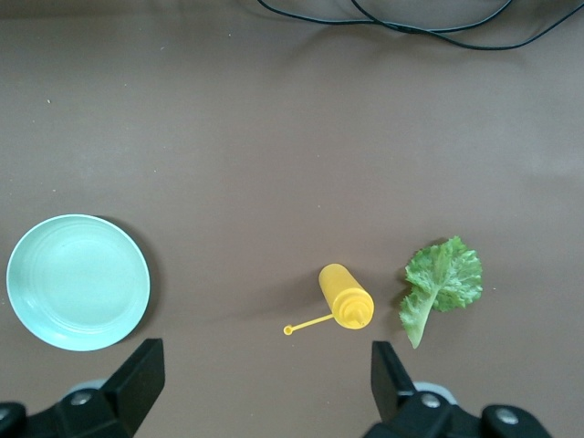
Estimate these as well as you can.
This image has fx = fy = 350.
Query: What's the depth to the green lettuce leaf in centimetres?
Result: 52.9 centimeters
Query: how far left-right is the yellow squeeze bottle relative to the hand
Use centimetres.
Result: Right: 7.7 centimeters
Query: right shift needed to reach the green lettuce leaf? (yes/no)
Result: Yes
Query: How much distance separates the camera from the yellow squeeze bottle in centimetres?
Result: 39.4 centimeters
